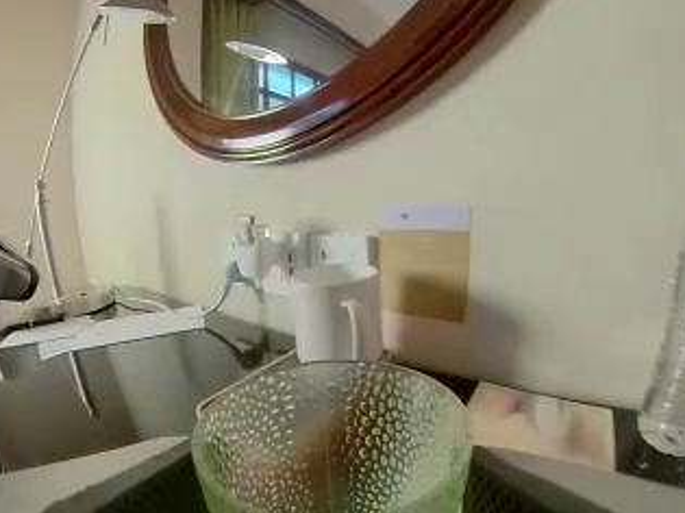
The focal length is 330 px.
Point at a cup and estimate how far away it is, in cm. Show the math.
Position in the image: (338, 316)
Opposite edges: (295, 314), (379, 311)
Span in pixels = √((379 − 295)² + (314 − 311)²) = 84 px
Real span ≈ 7.6 cm
Distance = focal length × real span ÷ span in pixels = 330 × 7.6 ÷ 84 = 29.9 cm
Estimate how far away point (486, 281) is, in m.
0.300
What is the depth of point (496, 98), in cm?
25.9
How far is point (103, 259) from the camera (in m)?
0.945
